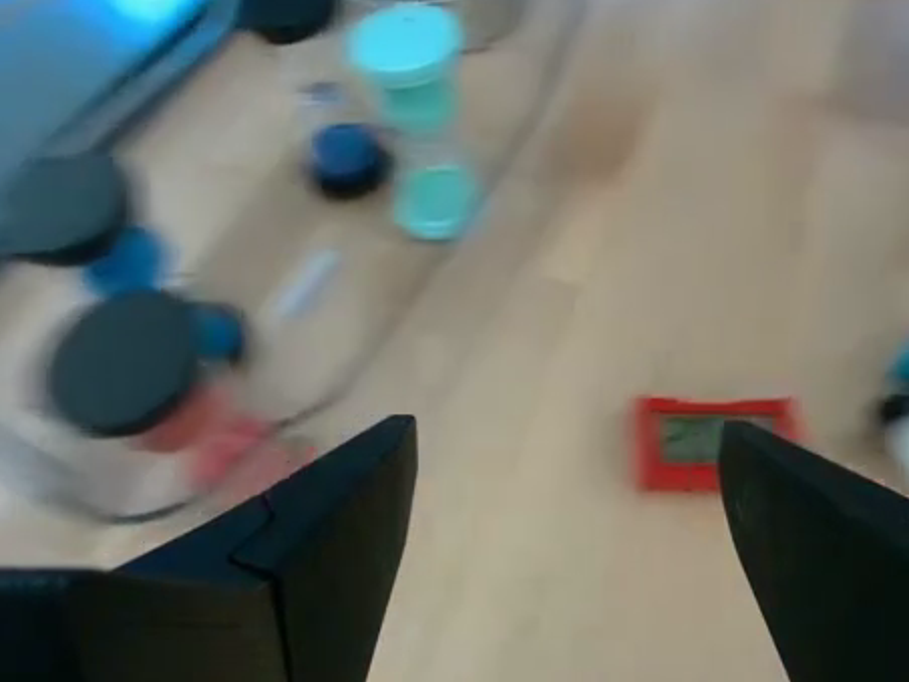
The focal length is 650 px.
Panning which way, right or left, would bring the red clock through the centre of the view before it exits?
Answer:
right
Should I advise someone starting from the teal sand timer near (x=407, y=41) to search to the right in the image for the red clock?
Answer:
yes
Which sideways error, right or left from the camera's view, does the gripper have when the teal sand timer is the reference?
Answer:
right
